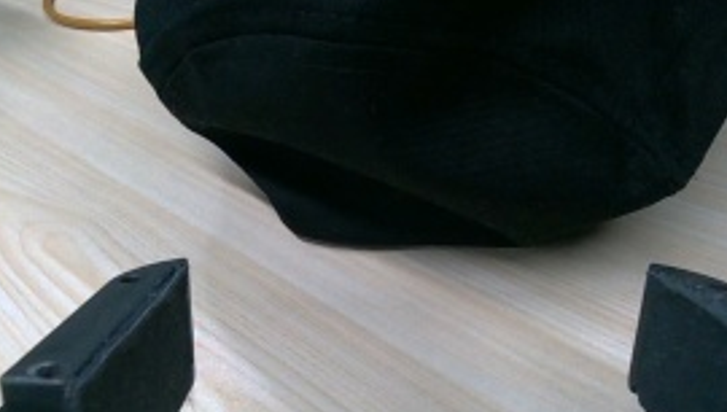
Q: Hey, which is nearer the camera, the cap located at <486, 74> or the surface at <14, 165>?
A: The cap located at <486, 74>.
